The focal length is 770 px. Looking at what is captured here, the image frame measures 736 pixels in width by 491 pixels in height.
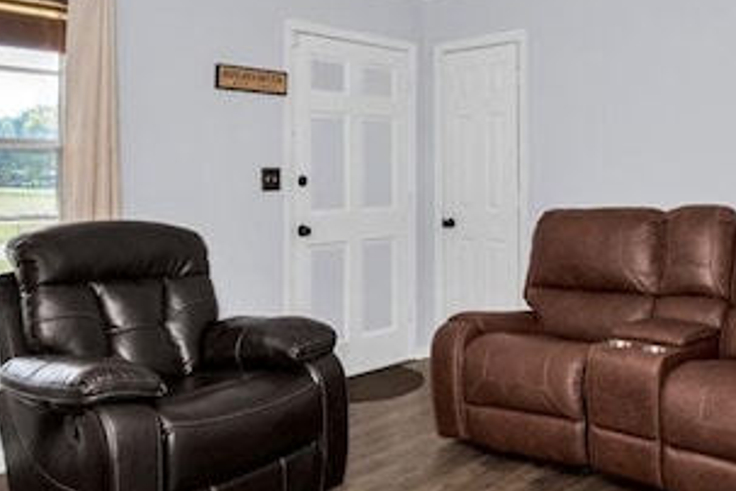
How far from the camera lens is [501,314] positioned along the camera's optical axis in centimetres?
364

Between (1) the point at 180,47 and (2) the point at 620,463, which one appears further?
(1) the point at 180,47

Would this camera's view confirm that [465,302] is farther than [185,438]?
Yes

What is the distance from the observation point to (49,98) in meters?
3.59

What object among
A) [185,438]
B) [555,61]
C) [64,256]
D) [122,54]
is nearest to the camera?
[185,438]

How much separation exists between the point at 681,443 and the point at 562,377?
0.52m

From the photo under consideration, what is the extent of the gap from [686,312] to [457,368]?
1.02 m

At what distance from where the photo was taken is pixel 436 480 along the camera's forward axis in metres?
3.19

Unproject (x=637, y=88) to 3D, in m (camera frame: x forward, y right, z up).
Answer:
(4.02, 1.48, 0.86)

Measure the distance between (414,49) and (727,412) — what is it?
10.6 ft

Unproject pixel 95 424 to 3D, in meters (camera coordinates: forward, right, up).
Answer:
(2.36, -0.77, -0.50)

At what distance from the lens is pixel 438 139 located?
511 centimetres

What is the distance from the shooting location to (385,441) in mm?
3666

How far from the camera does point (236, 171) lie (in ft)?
13.7

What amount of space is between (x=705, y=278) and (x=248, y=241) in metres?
2.33

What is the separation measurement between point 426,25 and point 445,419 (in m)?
2.79

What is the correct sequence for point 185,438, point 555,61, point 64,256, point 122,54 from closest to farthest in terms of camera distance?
point 185,438
point 64,256
point 122,54
point 555,61

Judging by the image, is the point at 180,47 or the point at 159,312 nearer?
the point at 159,312

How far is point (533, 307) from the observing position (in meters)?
3.76

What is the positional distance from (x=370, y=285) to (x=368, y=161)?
78 cm

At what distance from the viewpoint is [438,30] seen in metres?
5.04

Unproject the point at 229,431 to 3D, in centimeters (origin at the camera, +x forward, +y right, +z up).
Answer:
(254, -42, -57)

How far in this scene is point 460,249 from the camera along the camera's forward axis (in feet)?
16.6
